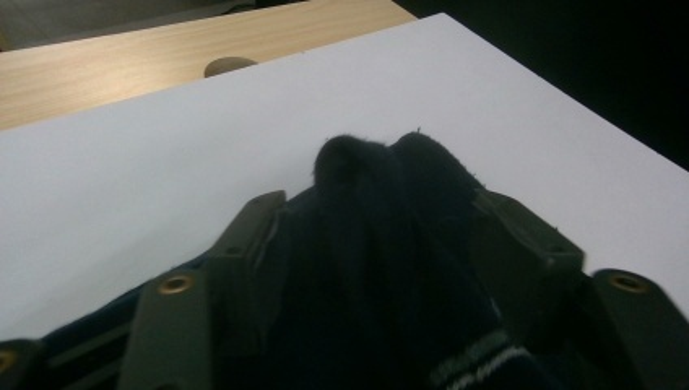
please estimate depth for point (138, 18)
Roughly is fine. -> approx. 138 cm
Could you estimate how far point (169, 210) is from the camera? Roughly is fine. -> approx. 17 cm
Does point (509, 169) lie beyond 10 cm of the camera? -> yes
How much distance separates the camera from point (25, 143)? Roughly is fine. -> approx. 18 cm
